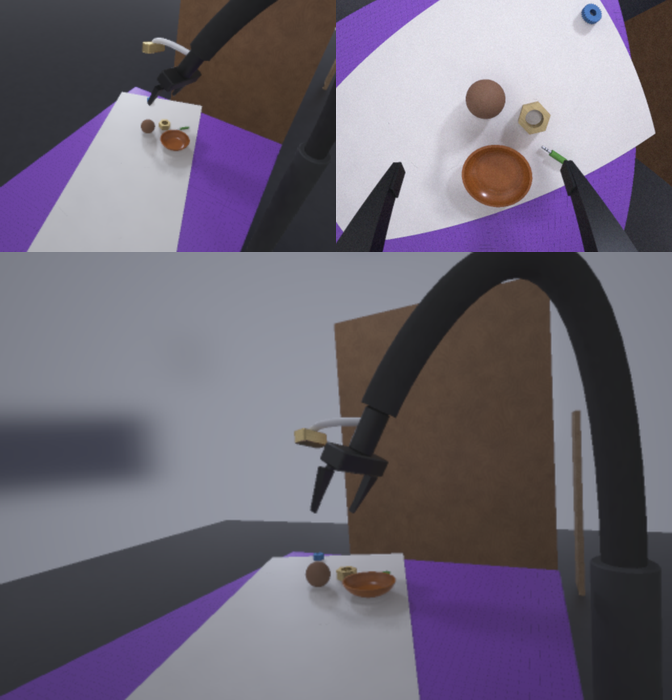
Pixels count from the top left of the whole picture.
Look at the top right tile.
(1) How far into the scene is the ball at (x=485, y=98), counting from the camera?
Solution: 0.195 m
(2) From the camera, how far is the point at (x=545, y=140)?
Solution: 0.244 m
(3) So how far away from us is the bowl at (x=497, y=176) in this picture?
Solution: 0.255 m
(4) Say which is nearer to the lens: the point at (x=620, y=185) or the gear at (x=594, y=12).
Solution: the gear at (x=594, y=12)
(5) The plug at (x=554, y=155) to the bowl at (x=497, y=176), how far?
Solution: 0.077 m
